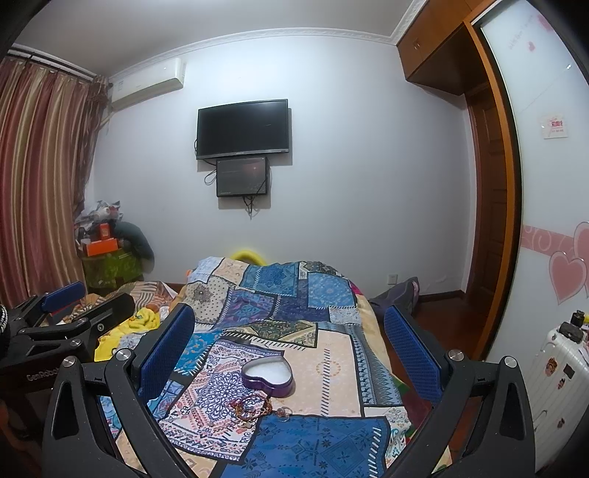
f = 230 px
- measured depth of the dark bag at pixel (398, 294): 153.0 cm
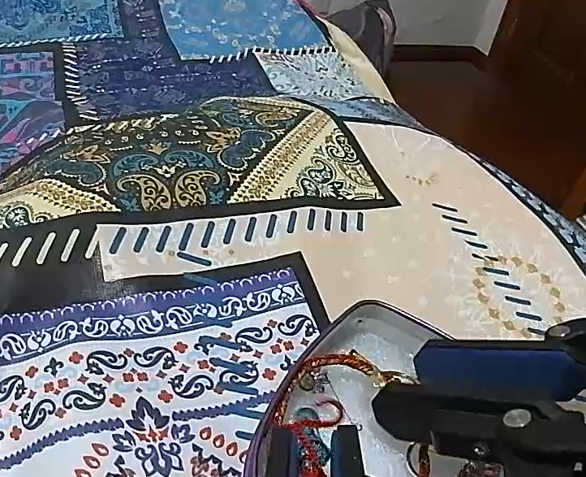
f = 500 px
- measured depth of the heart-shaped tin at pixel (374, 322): 16.8 cm
